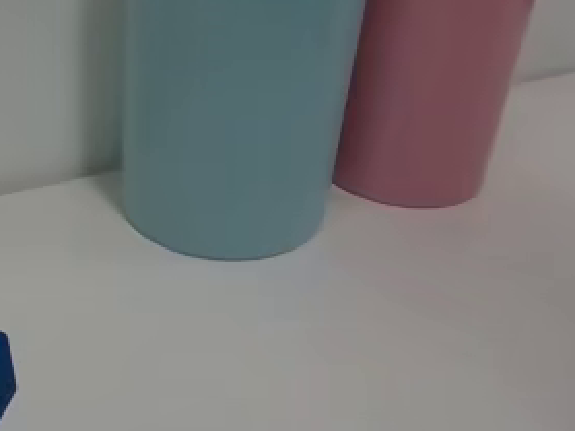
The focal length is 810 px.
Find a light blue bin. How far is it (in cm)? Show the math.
Pixel: (242, 36)
Edge pixels: (126, 51), (346, 87)
Size in pixels = √((346 − 126)² + (87 − 51)²) = 223 px
Physical size ≈ 14.1 cm
Depth = focal length × physical size ÷ size in pixels = 810 × 14.1 ÷ 223 = 51.2 cm
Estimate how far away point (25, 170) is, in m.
0.581
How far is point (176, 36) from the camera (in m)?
0.477
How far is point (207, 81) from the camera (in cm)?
48.1
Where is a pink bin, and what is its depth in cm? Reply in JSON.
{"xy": [448, 7], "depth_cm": 55.9}
